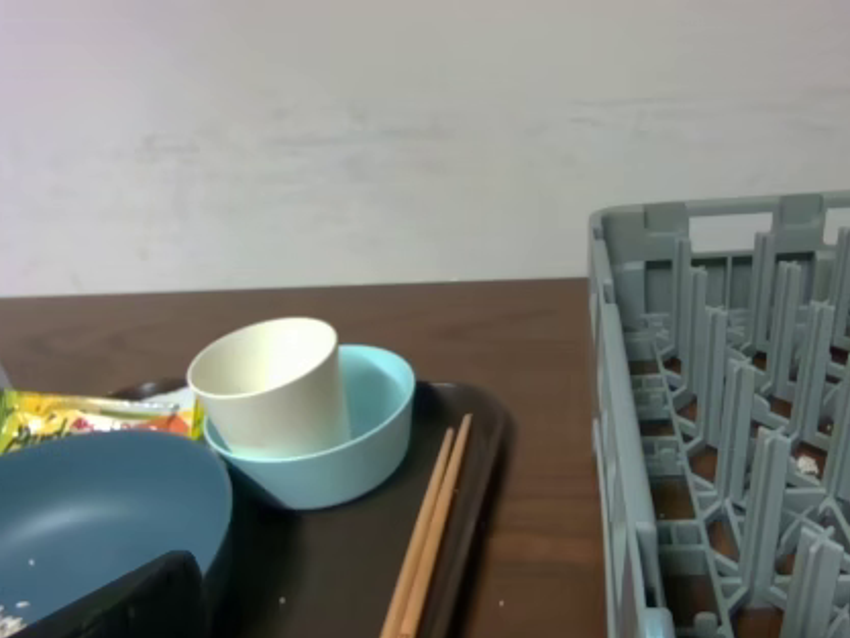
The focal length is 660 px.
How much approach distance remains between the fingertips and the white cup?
25.5 cm.
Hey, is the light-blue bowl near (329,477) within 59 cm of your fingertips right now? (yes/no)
Yes.
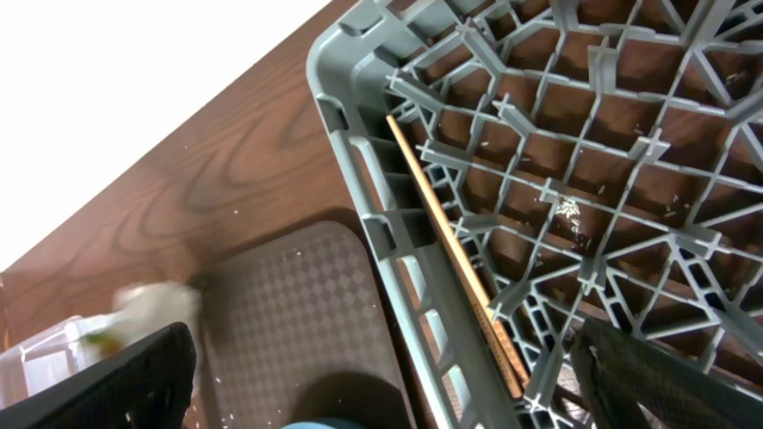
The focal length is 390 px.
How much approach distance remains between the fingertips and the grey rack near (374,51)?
25.6 cm.
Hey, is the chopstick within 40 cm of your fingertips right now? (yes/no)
Yes.
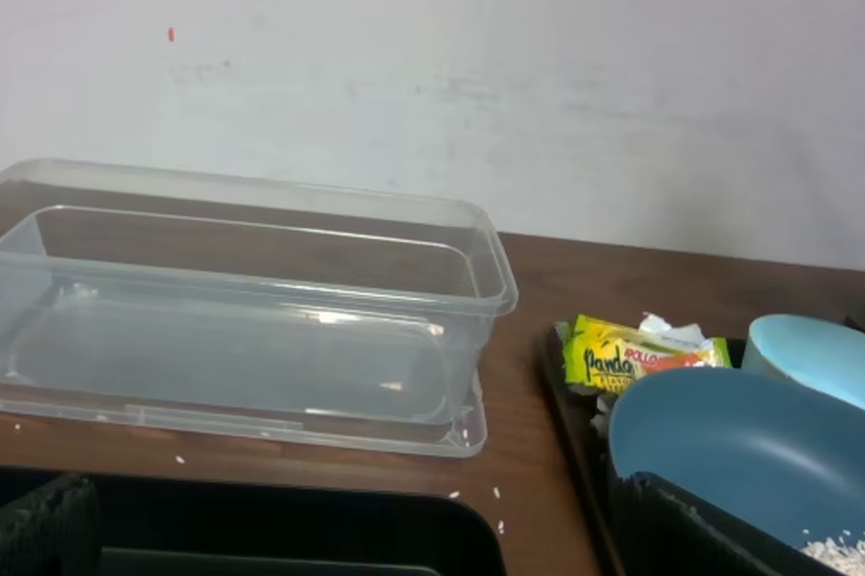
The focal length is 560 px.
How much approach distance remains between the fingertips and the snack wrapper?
23.2 cm.
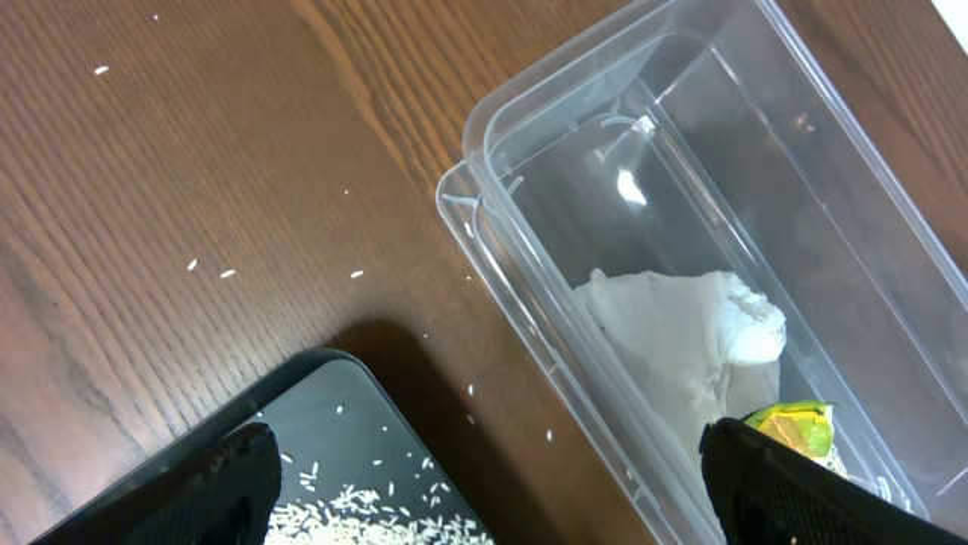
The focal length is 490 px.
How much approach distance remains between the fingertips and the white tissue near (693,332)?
14.3 cm.
